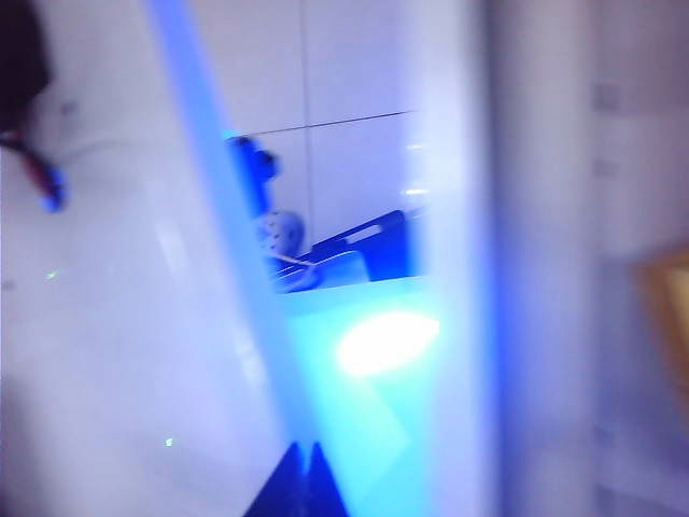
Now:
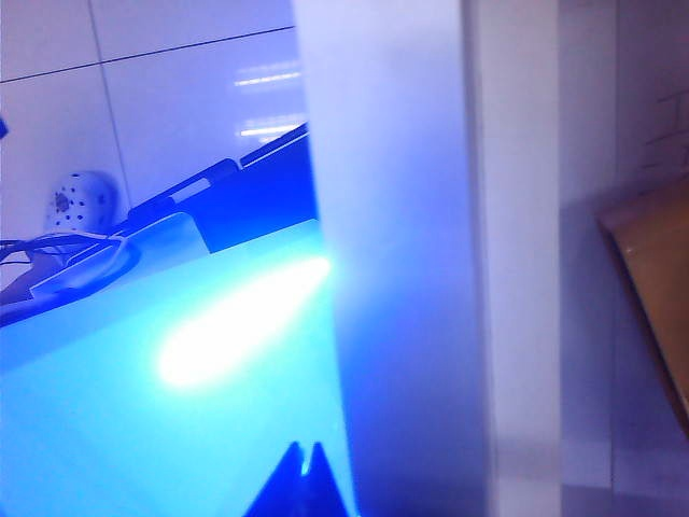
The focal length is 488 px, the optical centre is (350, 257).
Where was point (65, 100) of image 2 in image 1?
[276, 154]
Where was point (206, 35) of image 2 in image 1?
[394, 106]
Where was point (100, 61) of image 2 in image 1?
[307, 126]
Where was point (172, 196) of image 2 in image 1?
[347, 238]
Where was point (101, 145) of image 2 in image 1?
[298, 192]
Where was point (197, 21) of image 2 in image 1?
[389, 95]
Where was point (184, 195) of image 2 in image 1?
[357, 238]
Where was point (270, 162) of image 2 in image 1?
hidden
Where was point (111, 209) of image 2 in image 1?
[297, 243]
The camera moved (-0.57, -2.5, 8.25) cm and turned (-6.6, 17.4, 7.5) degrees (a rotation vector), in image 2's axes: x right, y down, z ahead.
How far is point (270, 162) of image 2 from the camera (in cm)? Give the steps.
In image 1: hidden, so can't triangulate
Depth by eye: about 73.6 cm
